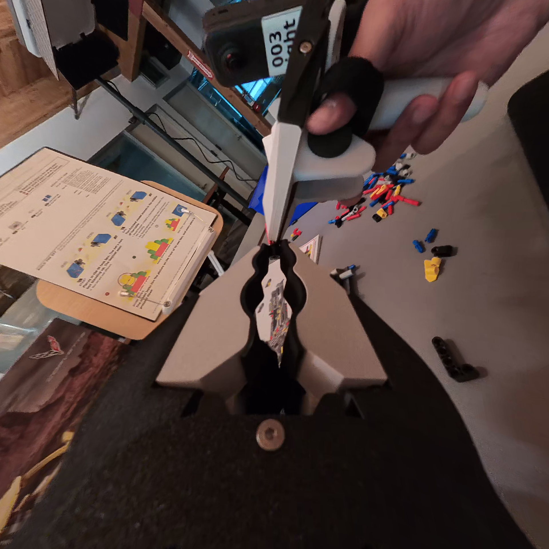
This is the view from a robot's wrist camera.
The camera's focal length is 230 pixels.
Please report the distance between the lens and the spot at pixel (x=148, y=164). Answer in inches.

164 in

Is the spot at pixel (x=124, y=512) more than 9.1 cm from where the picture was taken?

Nope

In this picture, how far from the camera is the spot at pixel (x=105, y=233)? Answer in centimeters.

48 cm

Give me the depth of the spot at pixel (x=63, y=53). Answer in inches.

23 in

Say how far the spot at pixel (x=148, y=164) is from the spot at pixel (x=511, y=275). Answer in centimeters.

511 cm

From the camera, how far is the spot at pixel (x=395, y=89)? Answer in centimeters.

14 cm

